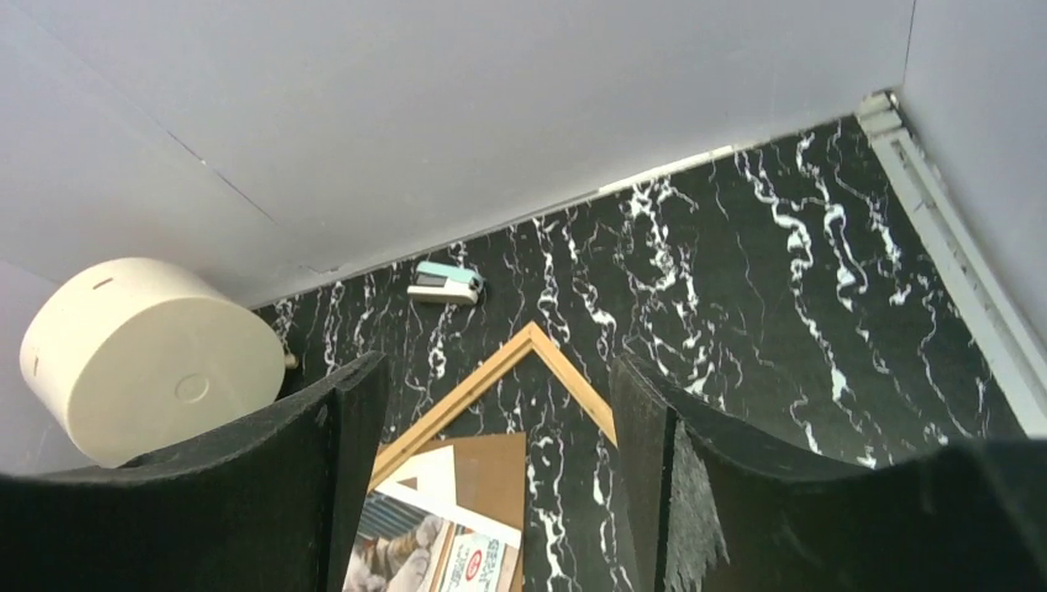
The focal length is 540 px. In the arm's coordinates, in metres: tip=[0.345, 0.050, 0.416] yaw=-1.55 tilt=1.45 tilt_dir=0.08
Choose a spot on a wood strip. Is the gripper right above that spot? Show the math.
Wood strip: at (561, 369)
Where the gripper would land: (716, 542)
Error right in the image ~ -0.129 m
Error up in the image ~ 0.186 m
Image right, in the arm's axes = (cos(yaw), sin(yaw)) = (cos(-1.55), sin(-1.55)) = (0.021, -1.000)
Image up, in the arm's axes = (-sin(yaw), cos(yaw)) = (1.000, 0.021)
Move = error right * image right + error up * image up = -0.129 * (0.021, -1.000) + 0.186 * (1.000, 0.021) = (0.183, 0.133) m
Target = tip + move = (0.345, 0.050) + (0.183, 0.133) = (0.528, 0.183) m
Length of the move = sqrt(0.183**2 + 0.133**2) = 0.226 m
Lined up (within 0.02 m)? 0.226 >= 0.02, so no
